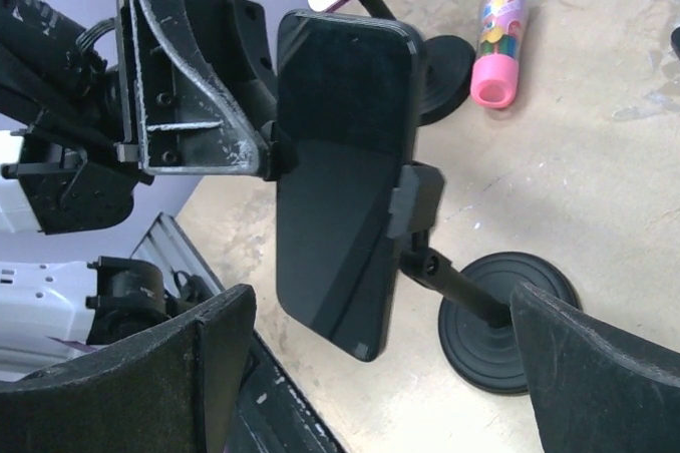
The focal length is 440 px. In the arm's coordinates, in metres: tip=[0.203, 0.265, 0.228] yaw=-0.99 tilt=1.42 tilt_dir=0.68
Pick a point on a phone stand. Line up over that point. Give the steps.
Phone stand: at (471, 306)
Going straight down, the gripper lands at: (553, 388)
Offset right in the image ≈ -0.026 m
Offset up in the image ≈ 0.044 m
Image right, in the arm's axes = (cos(yaw), sin(yaw)) = (cos(-0.99), sin(-0.99)) = (0.549, -0.836)
Image up, in the arm's axes = (-sin(yaw), cos(yaw)) = (0.836, 0.549)
Move = offset right × image right + offset up × image up = -0.026 × (0.549, -0.836) + 0.044 × (0.836, 0.549) = (0.023, 0.046) m
Goal = tip + move = (0.203, 0.265) + (0.023, 0.046) = (0.226, 0.311) m
Length of the move = √(0.023² + 0.046²) = 0.051 m
Already lined up (within 0.02 m)? 0.051 ≥ 0.02, so no
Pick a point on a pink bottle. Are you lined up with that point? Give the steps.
Pink bottle: at (495, 52)
Going straight down, the gripper lands at: (553, 388)
Offset right in the image ≈ 0.013 m, after correcting for the viewing angle (in raw pixels, the point is left of the landing spot)
Offset up in the image ≈ 0.292 m
Image right, in the arm's axes = (cos(yaw), sin(yaw)) = (cos(-0.99), sin(-0.99)) = (0.549, -0.836)
Image up, in the arm's axes = (-sin(yaw), cos(yaw)) = (0.836, 0.549)
Move = offset right × image right + offset up × image up = 0.013 × (0.549, -0.836) + 0.292 × (0.836, 0.549) = (0.251, 0.149) m
Goal = tip + move = (0.203, 0.265) + (0.251, 0.149) = (0.454, 0.414) m
Length of the move = √(0.251² + 0.149²) = 0.292 m
Lined up (within 0.02 m)? 0.292 ≥ 0.02, so no
